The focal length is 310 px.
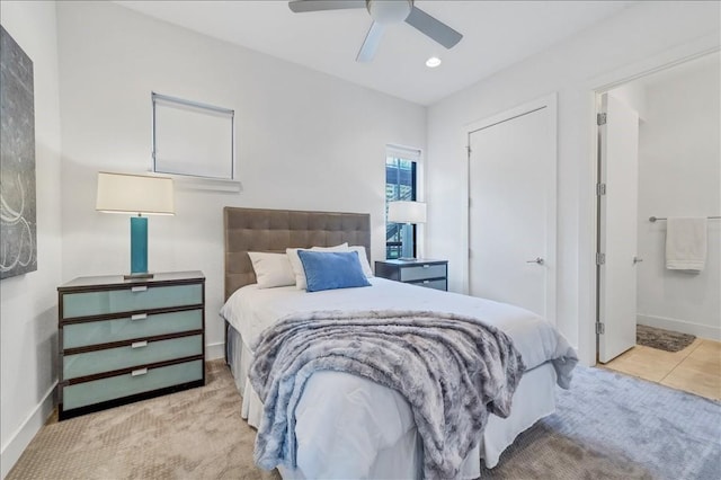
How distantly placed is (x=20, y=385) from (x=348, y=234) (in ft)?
8.56

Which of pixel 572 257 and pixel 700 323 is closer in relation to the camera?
pixel 572 257

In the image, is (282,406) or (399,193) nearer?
(282,406)

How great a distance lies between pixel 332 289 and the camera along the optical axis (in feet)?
7.95

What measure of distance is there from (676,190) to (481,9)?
10.3 feet

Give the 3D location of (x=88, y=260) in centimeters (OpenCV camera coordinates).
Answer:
(-204, 16, 233)

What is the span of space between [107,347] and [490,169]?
3710 mm

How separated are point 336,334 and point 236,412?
1151 millimetres

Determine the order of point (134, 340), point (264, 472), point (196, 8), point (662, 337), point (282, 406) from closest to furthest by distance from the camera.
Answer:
1. point (282, 406)
2. point (264, 472)
3. point (134, 340)
4. point (196, 8)
5. point (662, 337)

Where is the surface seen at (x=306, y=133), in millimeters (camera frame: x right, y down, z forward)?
(-569, -1131, 3301)

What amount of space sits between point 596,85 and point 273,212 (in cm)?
302

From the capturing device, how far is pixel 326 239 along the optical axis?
10.8 ft

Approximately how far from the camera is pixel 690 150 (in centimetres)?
346

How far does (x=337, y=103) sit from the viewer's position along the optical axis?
3516mm

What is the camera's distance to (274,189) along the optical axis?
310cm

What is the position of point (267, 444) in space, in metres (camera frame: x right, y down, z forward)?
(-0.35, 0.77, 1.16)

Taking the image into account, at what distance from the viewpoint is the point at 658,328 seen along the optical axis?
3.66 m

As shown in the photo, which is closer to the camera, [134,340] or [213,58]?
[134,340]

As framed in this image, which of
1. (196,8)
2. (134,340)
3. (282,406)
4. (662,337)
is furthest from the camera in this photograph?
(662,337)

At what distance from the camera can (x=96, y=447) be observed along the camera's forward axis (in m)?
1.63

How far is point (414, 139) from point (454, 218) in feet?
3.95

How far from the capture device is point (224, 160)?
114 inches

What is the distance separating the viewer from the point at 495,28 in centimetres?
266
